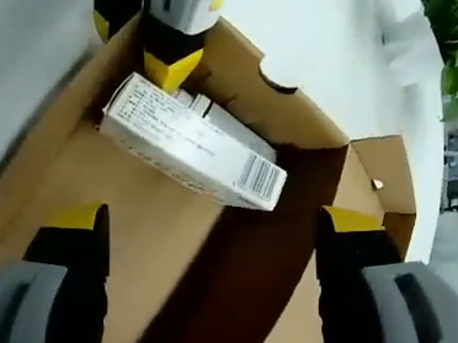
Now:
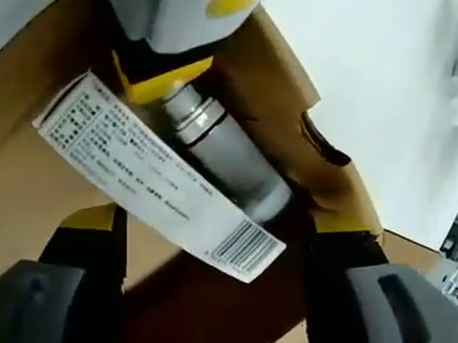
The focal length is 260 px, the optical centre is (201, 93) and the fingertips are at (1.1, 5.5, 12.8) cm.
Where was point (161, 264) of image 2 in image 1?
[205, 239]
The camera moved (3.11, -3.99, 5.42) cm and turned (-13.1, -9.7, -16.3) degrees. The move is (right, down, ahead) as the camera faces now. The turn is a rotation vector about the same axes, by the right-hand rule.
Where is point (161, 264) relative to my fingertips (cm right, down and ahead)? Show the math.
Match in image 1: (205, 239)
Lens distortion: too large to triangulate
Depth ≈ 15.4 cm
Right of the camera ≈ -2.8 cm
Down from the camera ≈ 12.2 cm
From the fingertips = (right, down, depth) - fingertips = (-2.8, 12.2, 15.4) - (1.1, 5.5, 12.8) = (-3.9, 6.7, 2.6) cm
If I closed now, would that point be between the fingertips? no
